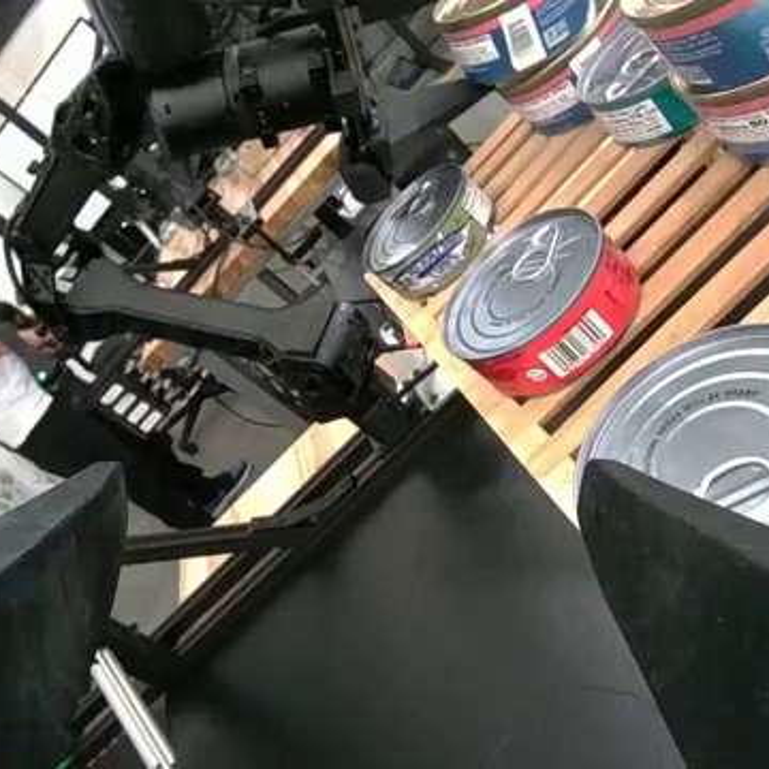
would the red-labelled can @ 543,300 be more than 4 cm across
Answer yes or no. yes
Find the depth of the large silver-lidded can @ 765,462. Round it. ~18 cm
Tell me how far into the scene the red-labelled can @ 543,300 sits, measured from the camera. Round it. ~30 cm
